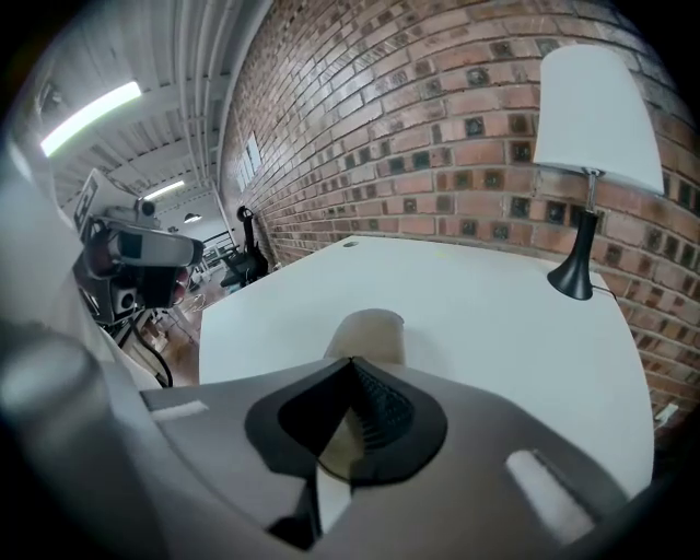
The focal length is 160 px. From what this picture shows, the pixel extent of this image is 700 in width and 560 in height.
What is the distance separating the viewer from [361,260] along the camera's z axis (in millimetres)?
436

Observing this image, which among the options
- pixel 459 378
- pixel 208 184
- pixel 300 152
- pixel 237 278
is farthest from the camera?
pixel 208 184

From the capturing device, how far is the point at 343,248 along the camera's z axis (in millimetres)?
557

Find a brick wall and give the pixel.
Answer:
(438, 131)

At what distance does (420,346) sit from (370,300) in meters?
0.121

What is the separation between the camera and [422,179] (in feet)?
1.268

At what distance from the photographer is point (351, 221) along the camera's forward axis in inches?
26.17

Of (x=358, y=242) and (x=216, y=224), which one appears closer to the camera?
(x=358, y=242)

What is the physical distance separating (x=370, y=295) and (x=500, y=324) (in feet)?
0.680

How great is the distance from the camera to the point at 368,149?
1.470 feet

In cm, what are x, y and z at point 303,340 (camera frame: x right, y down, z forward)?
(-7.1, 9.1, 22.9)

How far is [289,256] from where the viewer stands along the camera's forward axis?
1.459 meters

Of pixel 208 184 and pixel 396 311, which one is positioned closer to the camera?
pixel 396 311

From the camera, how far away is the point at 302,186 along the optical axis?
79.9 cm

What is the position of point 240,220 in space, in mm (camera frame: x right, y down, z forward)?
(-1264, -654, 1607)

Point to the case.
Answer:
[368, 331]

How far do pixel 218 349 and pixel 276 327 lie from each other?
0.119m

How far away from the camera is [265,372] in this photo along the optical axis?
0.186 m

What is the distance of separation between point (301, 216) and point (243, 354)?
2.945 ft
